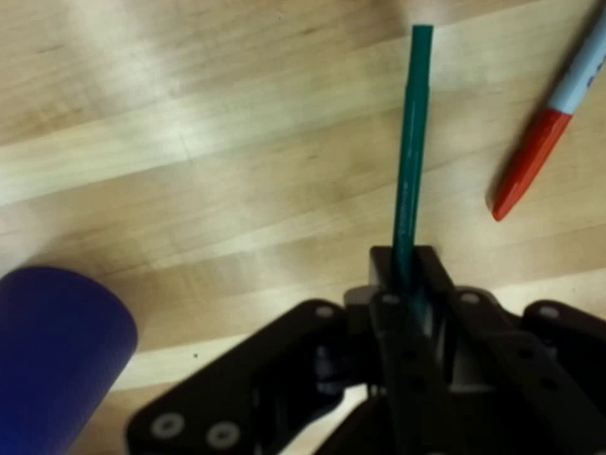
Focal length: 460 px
Input: From the camera's point of view, is the blue cup located at [31, 361] more than 12 cm away? Reply YES or NO.
Output: YES
Input: From the camera's point of view, is the tabletop located at [201, 145] more than 9 cm away? Reply YES or NO.
Output: YES
Input: From the camera's point of view, is the red-capped marker located at [532, 163] more than 8 cm away? Reply YES or NO.
Output: YES
Input: From the camera's point of view, is the green pencil located at [413, 145] more than 10 cm away? Reply YES or NO.
Output: YES
Input: From the camera's point of view, is the surface at [550, 179] more than 43 cm away? Reply YES or NO.
Output: NO
Input: From the camera's point of view, is the surface at [555, 229] more than 9.4 cm away? Reply YES or NO.
Output: YES
Input: What distance separates the surface at [62, 320] from the camera, in centimeters?
Output: Looks like 22.3 cm.
Input: Find the real distance, not the image one, between the blue cup located at [31, 361] and the tabletop located at [201, 145]. [centimeters]
Output: Looks like 11.8 cm.
